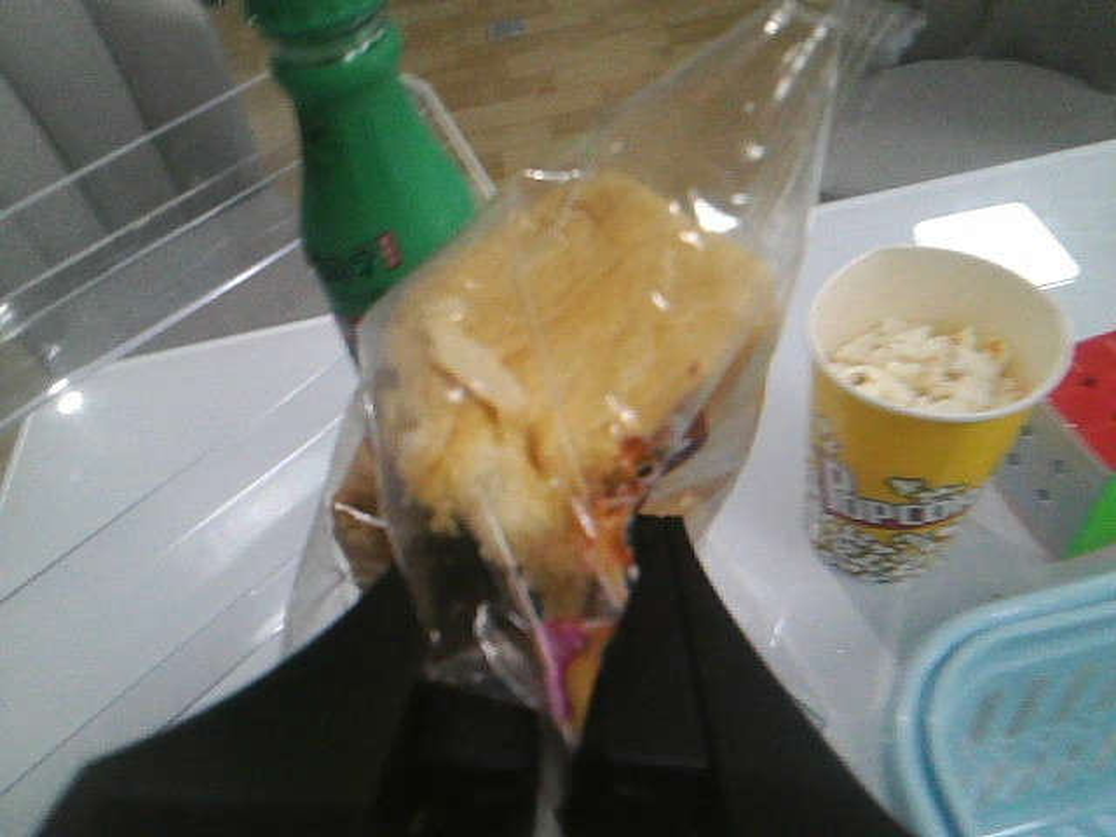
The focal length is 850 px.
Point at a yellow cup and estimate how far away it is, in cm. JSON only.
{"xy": [897, 471], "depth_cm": 42.9}
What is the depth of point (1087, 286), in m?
0.662
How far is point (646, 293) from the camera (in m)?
0.126
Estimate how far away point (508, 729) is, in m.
0.081
